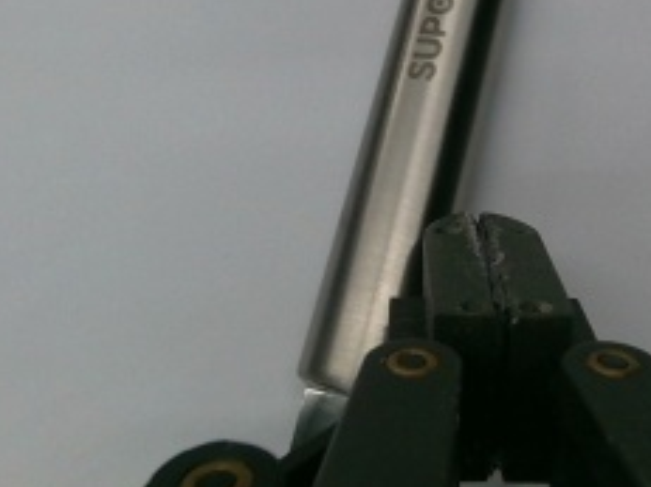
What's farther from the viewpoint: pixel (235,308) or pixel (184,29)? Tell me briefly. The more distant is pixel (184,29).
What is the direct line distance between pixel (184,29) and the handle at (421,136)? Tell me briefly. About 0.071 m apart.
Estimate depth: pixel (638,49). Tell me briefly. About 0.117 m from the camera.
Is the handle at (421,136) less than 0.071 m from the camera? no
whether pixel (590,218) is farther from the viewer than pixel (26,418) no
